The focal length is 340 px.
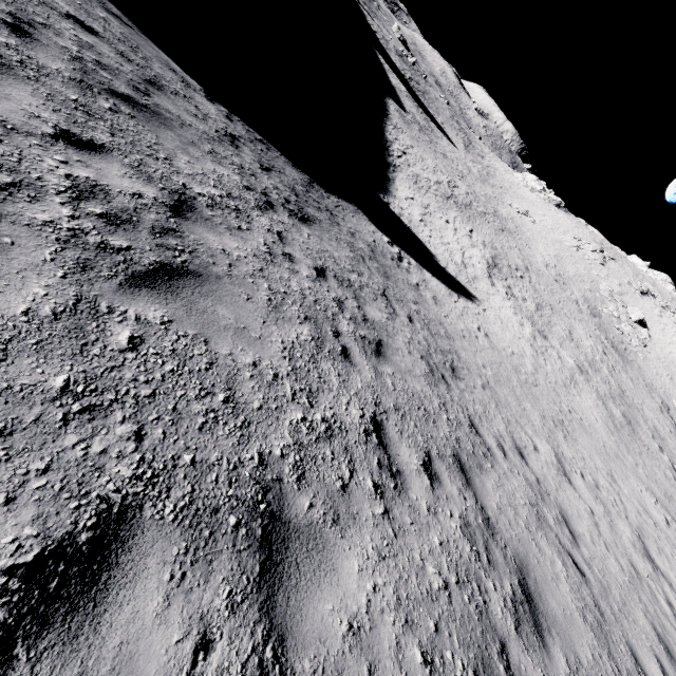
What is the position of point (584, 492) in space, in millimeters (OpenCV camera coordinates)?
(7365, 4621, 10094)

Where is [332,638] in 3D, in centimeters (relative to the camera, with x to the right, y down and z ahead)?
(-4, 198, 223)

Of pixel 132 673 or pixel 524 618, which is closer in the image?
pixel 132 673

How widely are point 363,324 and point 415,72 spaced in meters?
78.5

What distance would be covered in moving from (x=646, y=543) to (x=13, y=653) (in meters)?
15.0

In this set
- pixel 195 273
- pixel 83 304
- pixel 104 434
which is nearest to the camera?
pixel 104 434

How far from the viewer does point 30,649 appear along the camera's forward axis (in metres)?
1.33

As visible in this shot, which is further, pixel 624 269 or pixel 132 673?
pixel 624 269

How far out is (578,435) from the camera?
1437 cm

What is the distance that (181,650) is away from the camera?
5.47 ft

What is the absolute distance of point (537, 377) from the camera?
1700 centimetres

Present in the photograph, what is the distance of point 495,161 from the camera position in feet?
242

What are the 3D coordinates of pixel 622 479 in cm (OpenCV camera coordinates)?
(1173, 581, 1393)

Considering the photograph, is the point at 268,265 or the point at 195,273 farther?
the point at 268,265

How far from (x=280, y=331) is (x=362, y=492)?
2102mm

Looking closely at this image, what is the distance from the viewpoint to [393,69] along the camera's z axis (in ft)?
179

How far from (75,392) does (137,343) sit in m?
0.61

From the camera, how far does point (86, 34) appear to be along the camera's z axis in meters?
5.67

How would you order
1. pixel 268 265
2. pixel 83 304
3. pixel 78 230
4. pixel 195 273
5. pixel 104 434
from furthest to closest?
pixel 268 265
pixel 195 273
pixel 78 230
pixel 83 304
pixel 104 434

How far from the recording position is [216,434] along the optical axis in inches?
102

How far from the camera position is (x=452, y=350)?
37.1ft

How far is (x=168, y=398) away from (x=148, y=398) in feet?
0.47

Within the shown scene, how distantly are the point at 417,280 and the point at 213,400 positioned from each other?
1392cm
